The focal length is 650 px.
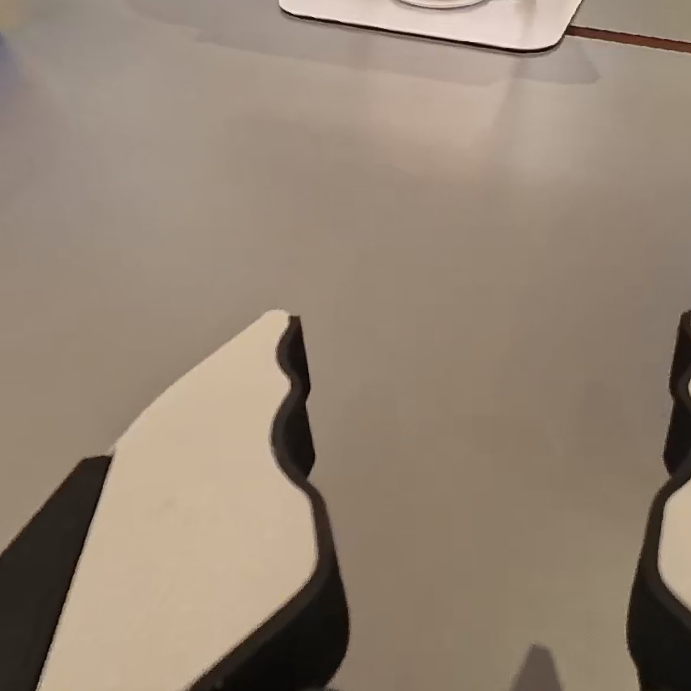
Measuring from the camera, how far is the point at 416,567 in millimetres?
207

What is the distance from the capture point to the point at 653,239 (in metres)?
0.30

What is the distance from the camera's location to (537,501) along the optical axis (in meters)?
0.21

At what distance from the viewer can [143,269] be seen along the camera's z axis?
0.33 meters

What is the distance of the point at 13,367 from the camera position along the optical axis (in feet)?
0.97
